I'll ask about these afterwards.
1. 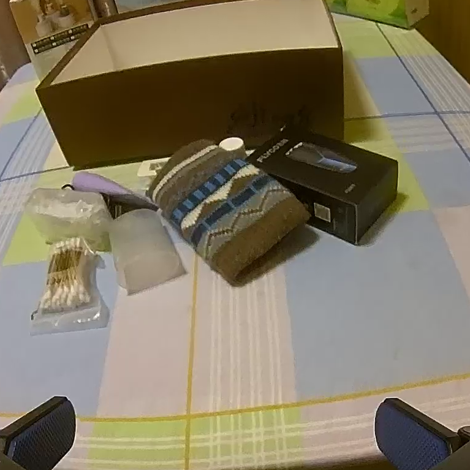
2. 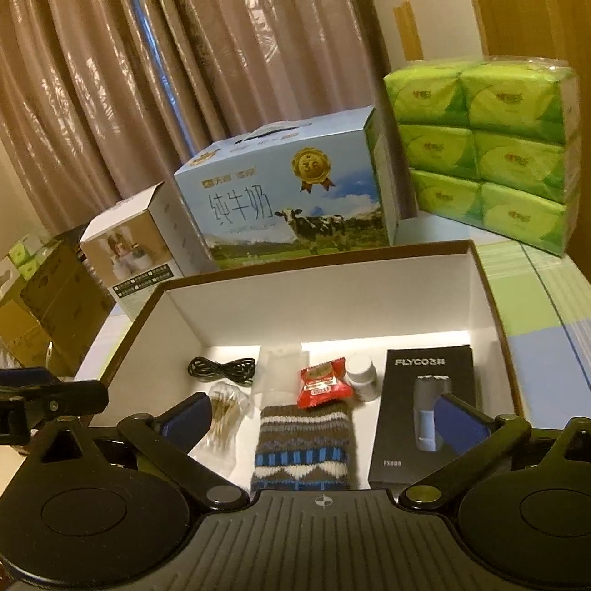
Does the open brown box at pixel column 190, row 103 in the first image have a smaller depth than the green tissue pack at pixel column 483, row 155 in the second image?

no

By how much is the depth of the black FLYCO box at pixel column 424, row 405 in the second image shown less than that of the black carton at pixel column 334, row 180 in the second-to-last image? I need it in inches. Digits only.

4.8

